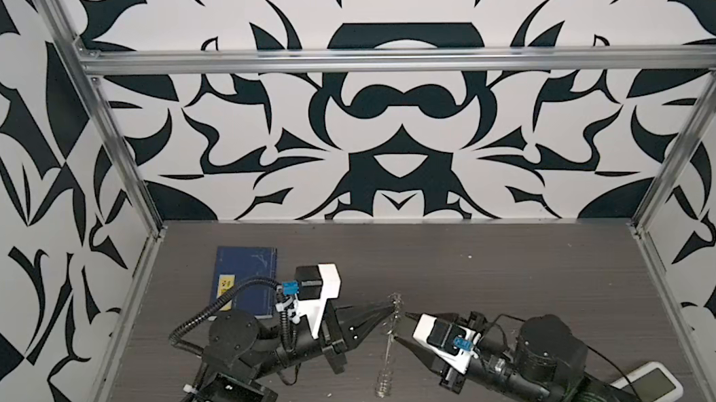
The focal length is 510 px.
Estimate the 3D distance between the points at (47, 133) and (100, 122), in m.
0.147
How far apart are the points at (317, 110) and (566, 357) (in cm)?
74.5
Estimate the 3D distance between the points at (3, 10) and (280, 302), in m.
0.668
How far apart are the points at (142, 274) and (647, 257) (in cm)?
118.9
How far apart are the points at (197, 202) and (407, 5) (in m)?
0.653
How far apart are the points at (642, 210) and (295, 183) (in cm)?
83.0
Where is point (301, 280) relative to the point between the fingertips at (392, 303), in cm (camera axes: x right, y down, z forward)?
-10.3, -3.2, -9.8
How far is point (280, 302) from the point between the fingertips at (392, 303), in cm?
15.2
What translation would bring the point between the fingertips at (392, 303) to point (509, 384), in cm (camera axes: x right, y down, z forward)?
13.5, 8.9, -6.6
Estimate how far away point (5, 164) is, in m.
0.781
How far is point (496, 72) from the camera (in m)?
0.995
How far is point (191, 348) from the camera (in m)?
0.549
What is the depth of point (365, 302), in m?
0.649
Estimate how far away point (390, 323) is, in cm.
66.6
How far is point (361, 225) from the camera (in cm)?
124.2
